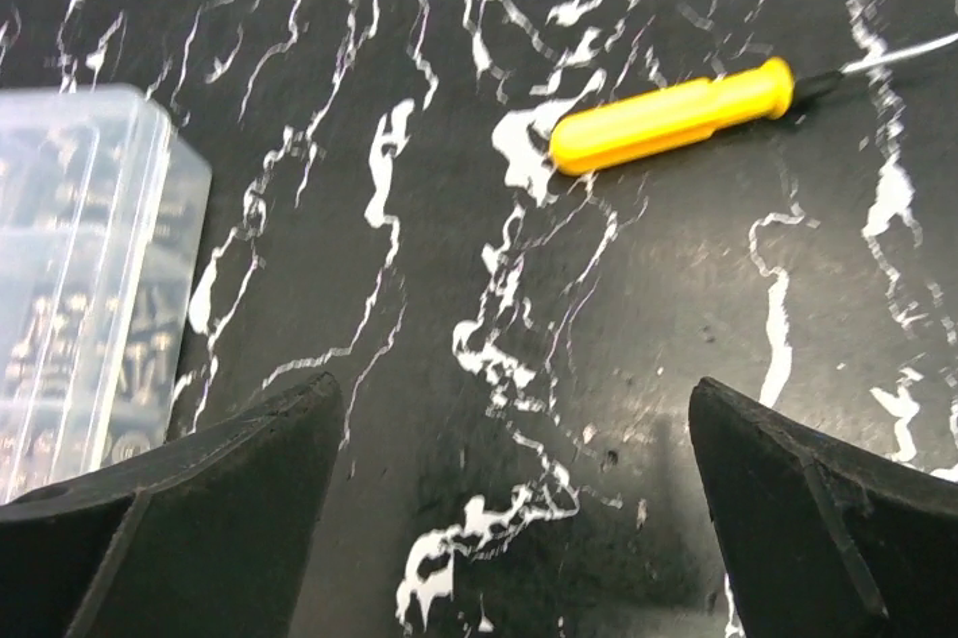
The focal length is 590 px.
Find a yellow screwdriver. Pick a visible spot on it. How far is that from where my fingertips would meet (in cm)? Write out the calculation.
Where the fingertips would meet: at (514, 389), depth ≈ 14.9 cm
Yellow screwdriver: at (671, 118), depth ≈ 19.3 cm
Ahead = object depth - fingertip depth = 19.3 - 14.9 = 4.4 cm
Right of the fingertips ≈ 5.1 cm
Down from the fingertips ≈ -8.5 cm
Distance = √(ahead² + right² + down²) = √(4.4² + 5.1² + (-8.5)²) = 10.8 cm
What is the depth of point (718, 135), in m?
0.207
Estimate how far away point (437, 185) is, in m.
0.212
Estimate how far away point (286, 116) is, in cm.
22.8
